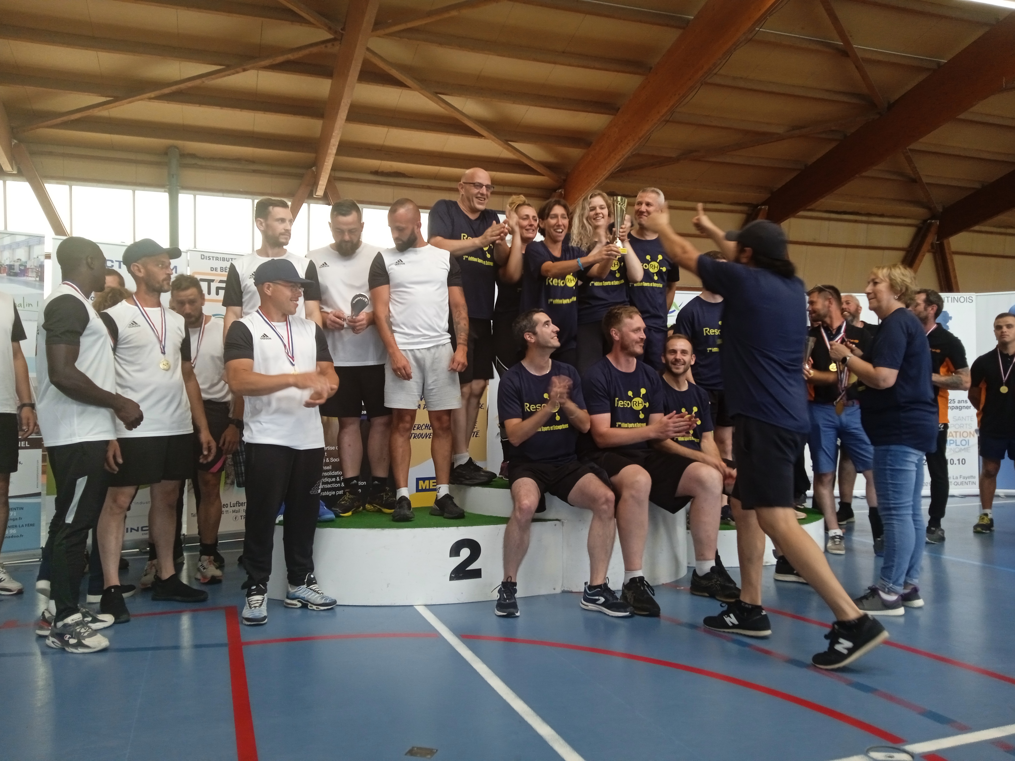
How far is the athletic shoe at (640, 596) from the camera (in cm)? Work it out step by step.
Edges: (640, 576), (640, 615)
True size across the view ≈ 18.8 cm
Apparent size = 615 − 576 = 39 px
Focal length ≈ 820 px
Depth = focal length × true size ÷ apparent size = 820 × 18.8 ÷ 39 = 395.3 cm
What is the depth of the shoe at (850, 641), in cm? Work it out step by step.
Edges: (812, 663), (878, 621)
True size across the view ≈ 28.8 cm
Apparent size = √((878 − 812)² + (663 − 621)²) = 78 px
Depth = focal length × true size ÷ apparent size = 820 × 28.8 ÷ 78 = 302.8 cm
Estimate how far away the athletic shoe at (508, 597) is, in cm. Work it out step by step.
Edges: (507, 581), (507, 617)
True size across the view ≈ 17.7 cm
Apparent size = 617 − 581 = 36 px
Depth = focal length × true size ÷ apparent size = 820 × 17.7 ÷ 36 = 403.2 cm
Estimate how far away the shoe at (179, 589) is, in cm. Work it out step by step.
Edges: (152, 590), (207, 594)
True size across the view ≈ 28.8 cm
Apparent size = √((207 − 152)² + (594 − 590)²) = 55 px
Depth = focal length × true size ÷ apparent size = 820 × 28.8 ÷ 55 = 429.4 cm
